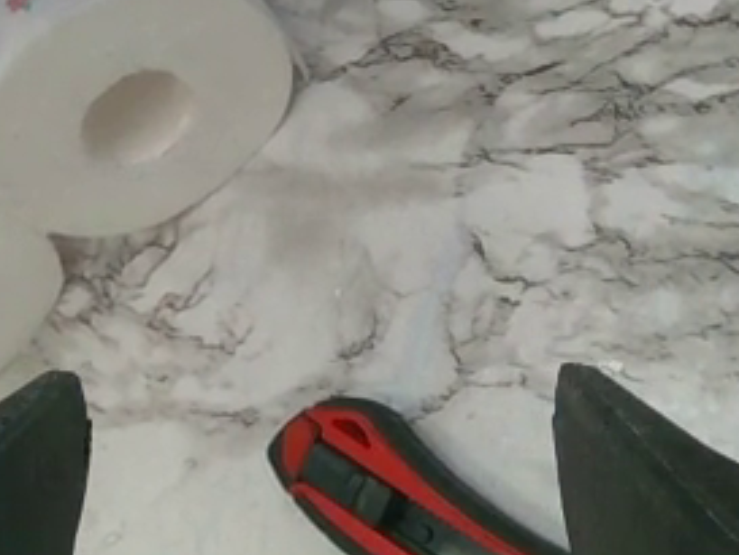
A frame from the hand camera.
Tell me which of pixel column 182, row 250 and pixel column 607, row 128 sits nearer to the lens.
Pixel column 607, row 128 is closest.
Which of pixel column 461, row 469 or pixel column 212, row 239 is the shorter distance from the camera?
The closer one is pixel column 461, row 469.
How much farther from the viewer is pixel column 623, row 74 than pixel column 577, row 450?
7.2 inches.
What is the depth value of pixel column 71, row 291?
Its depth is about 17.0 inches.
